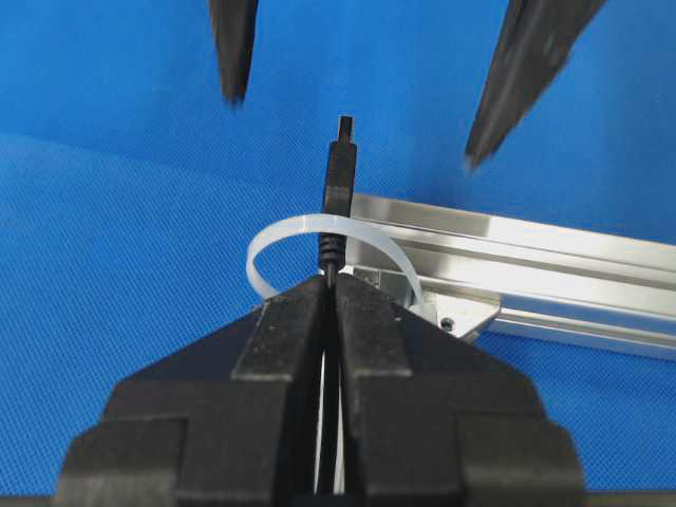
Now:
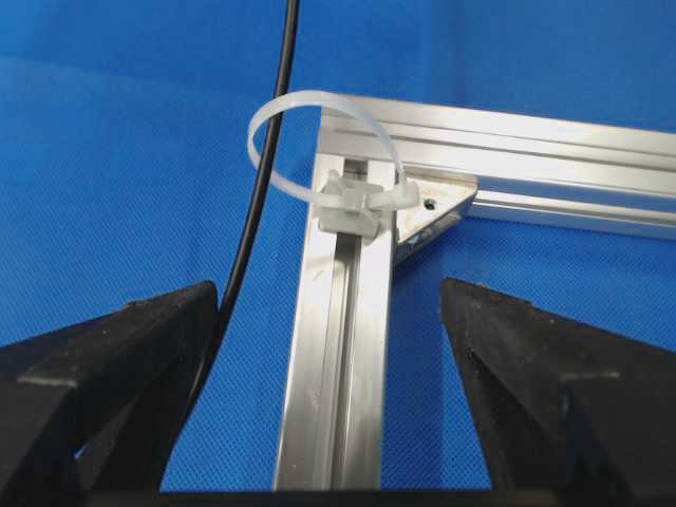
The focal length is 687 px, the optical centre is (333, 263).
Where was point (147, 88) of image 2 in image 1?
[137, 170]
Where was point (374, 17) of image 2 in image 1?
[385, 101]
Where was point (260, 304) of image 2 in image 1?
hidden
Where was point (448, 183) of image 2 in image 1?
[467, 298]
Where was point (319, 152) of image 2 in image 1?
hidden
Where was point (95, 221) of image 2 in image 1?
[71, 321]
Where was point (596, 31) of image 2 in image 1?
[619, 125]
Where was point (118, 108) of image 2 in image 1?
[104, 191]
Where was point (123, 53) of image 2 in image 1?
[113, 130]
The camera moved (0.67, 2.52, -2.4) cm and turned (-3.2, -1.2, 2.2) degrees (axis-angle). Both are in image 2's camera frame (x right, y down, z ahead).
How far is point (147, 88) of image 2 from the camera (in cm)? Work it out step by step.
Match in image 1: (137, 170)
Lens distortion: small
With the camera's turn undone = (137, 170) rotated by (3.2, 1.2, -2.2) degrees = (147, 139)
Disparity in y = 139 - 88 = 51 px
Pixels from centre = 139 - 263 = -124 px
Depth = (focal length * move down - pixels from centre * move ahead) / disparity = (687 * 2.52 - (-124) * (-2.4)) / 51 = (1731.24 - 297.6) / 51 = 1433.64 / 51 = 28.1 cm
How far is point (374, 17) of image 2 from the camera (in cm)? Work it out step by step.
Match in image 1: (385, 101)
Lens distortion: small
With the camera's turn undone = (385, 101) rotated by (3.2, 1.2, -2.2) degrees = (393, 57)
Disparity in y = 57 - 17 = 40 px
Pixels from centre = 57 - 263 = -206 px
Depth = (focal length * move down - pixels from centre * move ahead) / disparity = (687 * 2.52 - (-206) * (-2.4)) / 40 = (1731.24 - 494.4) / 40 = 1236.84 / 40 = 30.9 cm
